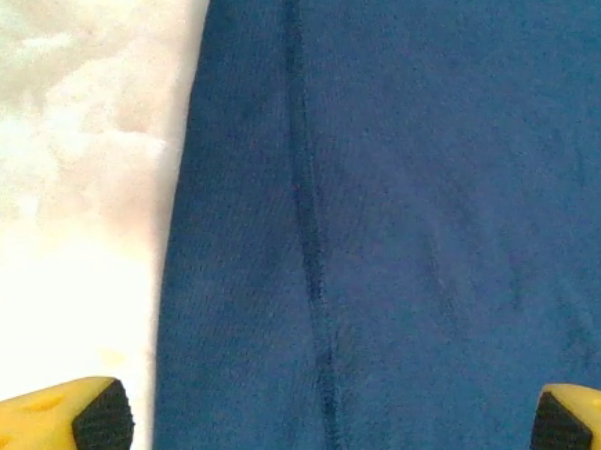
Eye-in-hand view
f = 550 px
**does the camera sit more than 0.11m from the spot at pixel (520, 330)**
yes

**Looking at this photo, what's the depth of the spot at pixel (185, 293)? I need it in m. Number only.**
0.185

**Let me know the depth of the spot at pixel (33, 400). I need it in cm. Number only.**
8.4

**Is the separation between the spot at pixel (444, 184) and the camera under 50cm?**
yes

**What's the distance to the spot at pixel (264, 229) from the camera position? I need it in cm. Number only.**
19.9

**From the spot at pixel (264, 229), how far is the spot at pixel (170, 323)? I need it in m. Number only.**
0.046

